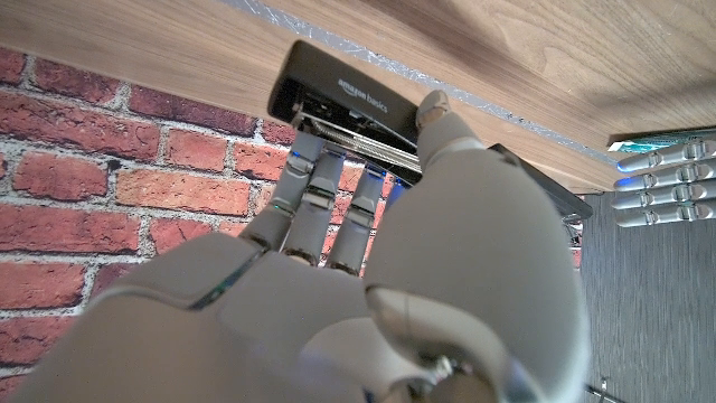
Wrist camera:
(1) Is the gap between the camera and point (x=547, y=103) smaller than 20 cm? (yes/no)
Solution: no
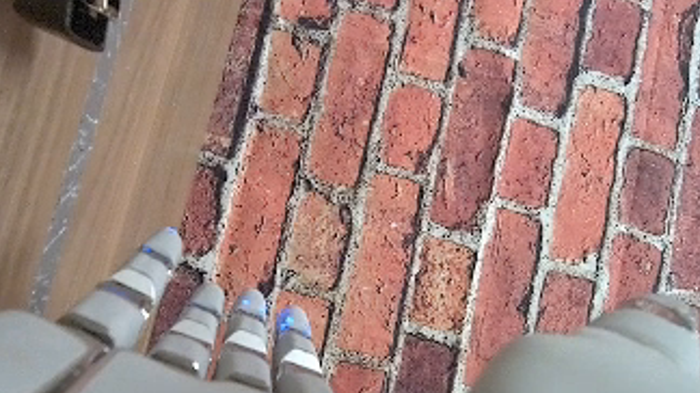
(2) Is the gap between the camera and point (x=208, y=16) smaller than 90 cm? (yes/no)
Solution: yes
